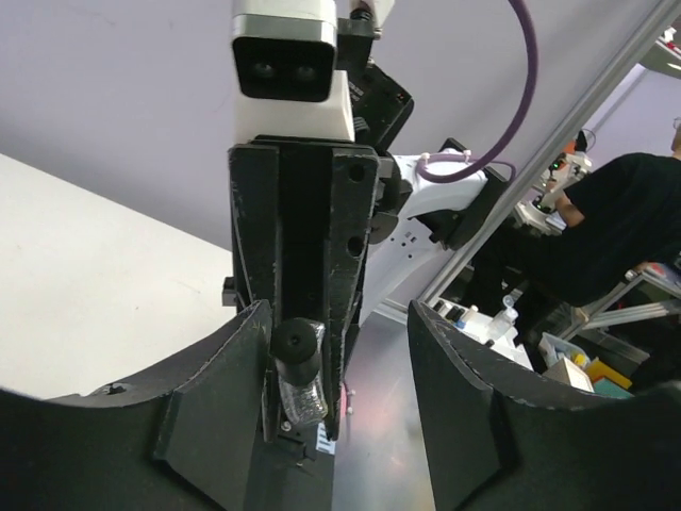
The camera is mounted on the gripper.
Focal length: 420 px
I need to know if the spot at pixel (223, 22) is closer than 30 centimetres to the camera.

no

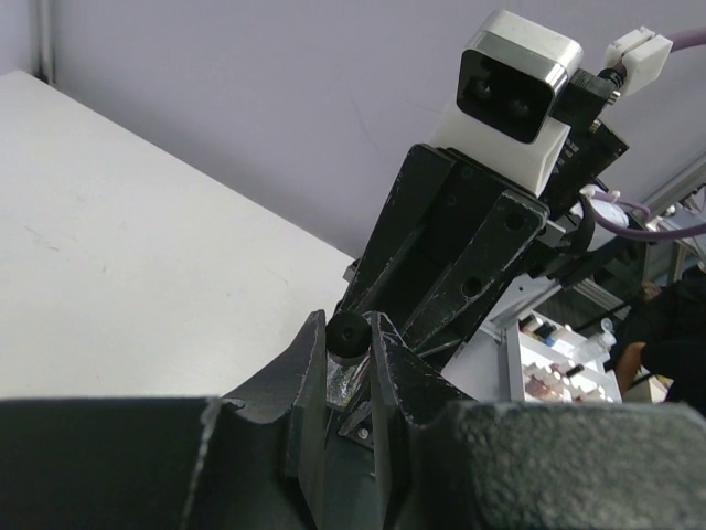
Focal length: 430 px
I need to know if the spot at pixel (254, 348) is closer than 30 centimetres to the camera.

no

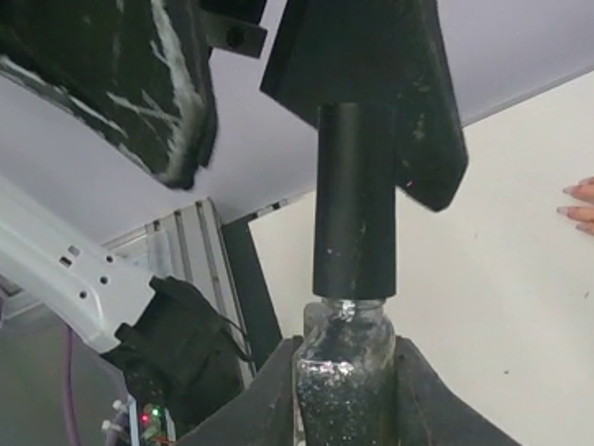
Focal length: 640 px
I need to know if the spot at pixel (5, 410) is closer than 100 centimetres to the camera.

yes

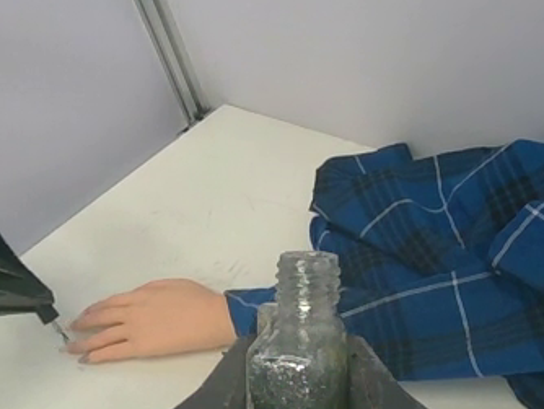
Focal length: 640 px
I need to know if the spot at pixel (98, 321) is closer than 30 centimetres to the camera.

no

